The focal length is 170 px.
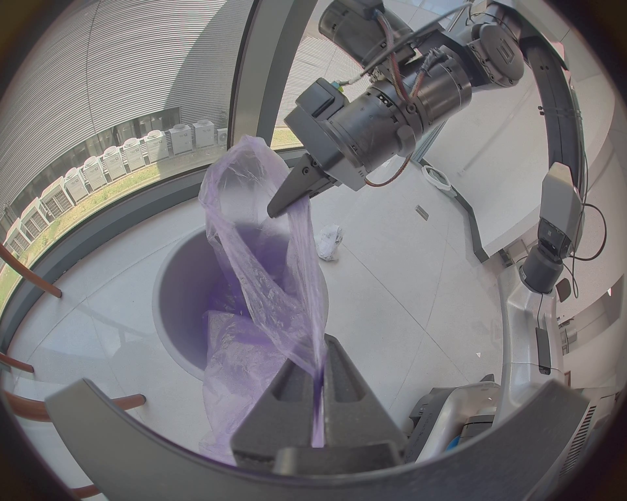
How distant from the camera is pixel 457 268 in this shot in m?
0.896

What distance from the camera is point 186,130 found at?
0.384 meters

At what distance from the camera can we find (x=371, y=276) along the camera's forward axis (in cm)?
60.2

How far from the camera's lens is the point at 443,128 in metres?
1.599

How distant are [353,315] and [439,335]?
17.39 inches

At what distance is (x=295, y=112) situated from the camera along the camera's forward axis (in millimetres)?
88

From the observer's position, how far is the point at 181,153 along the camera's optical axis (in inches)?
16.81

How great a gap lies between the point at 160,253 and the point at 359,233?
0.709 metres

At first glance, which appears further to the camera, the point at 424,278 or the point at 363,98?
the point at 424,278

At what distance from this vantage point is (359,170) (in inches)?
4.44

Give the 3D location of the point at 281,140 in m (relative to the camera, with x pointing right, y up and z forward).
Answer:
(-0.155, 0.532, 0.726)

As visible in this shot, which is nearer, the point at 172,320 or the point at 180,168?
the point at 172,320

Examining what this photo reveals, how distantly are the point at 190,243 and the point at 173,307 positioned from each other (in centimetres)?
9.0

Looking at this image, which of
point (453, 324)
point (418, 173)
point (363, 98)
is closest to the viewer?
point (363, 98)

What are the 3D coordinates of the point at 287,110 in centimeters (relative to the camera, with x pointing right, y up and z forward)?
(-11.3, 61.5, 60.8)

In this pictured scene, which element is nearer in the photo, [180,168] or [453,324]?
[180,168]

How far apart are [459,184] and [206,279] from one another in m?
2.927

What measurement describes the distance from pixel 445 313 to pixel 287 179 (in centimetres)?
88.9

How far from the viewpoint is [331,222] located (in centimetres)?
67.8

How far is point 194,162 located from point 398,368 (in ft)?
3.238

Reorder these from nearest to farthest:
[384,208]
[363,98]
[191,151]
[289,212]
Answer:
1. [363,98]
2. [289,212]
3. [191,151]
4. [384,208]

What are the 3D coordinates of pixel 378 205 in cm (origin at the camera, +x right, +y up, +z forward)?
(36.1, 25.4, 89.2)

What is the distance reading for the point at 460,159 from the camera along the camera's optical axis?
1683 millimetres
